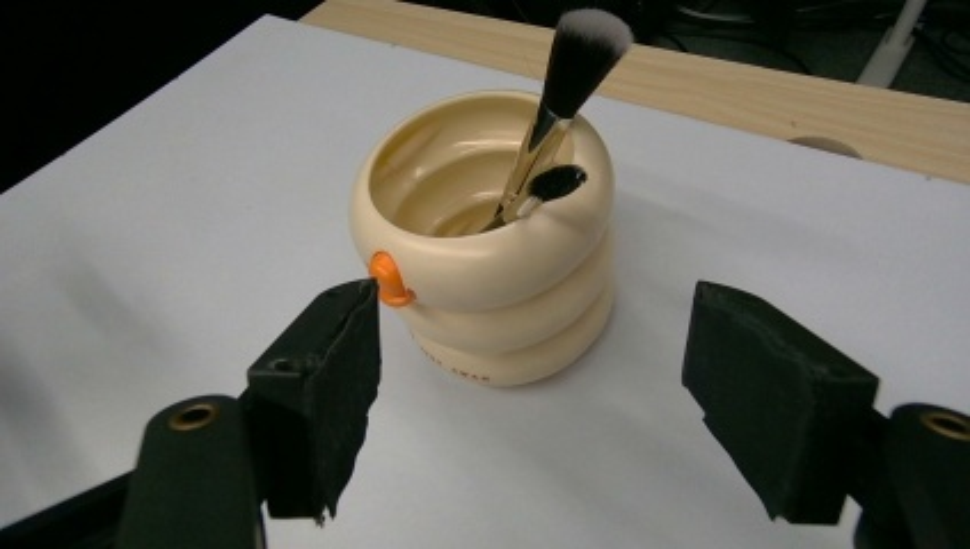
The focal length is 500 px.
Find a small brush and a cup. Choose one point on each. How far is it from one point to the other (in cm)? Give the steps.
Small brush: at (593, 37), depth ≈ 14.8 cm
Cup: at (499, 293), depth ≈ 16.6 cm
Difference in the image plane ≈ 8.2 cm
Depth difference = 16.6 − 14.8 = 1.8 cm
Total distance = √(difference in the image plane² + depth difference²) = √(8.2² + 1.8²) = 8.4 cm
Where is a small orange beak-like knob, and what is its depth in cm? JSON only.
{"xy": [394, 293], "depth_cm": 17.2}
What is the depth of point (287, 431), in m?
0.068
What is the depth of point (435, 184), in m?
0.233
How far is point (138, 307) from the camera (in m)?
0.316
